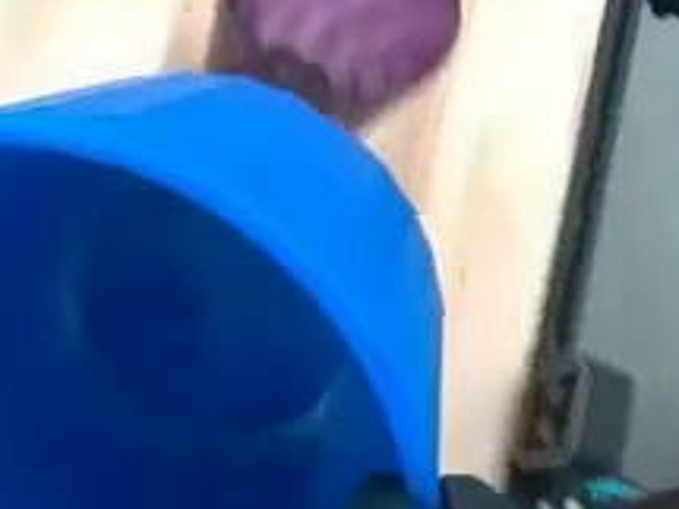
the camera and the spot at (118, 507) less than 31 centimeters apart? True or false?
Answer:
True.
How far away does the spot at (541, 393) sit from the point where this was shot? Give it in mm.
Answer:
464 millimeters.
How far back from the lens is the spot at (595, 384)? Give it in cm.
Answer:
43.7 centimeters.
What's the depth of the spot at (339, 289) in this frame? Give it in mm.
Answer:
96 millimeters.
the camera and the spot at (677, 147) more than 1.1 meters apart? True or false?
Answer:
True.
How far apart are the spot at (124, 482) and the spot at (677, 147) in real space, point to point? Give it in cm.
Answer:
159.3 centimeters.
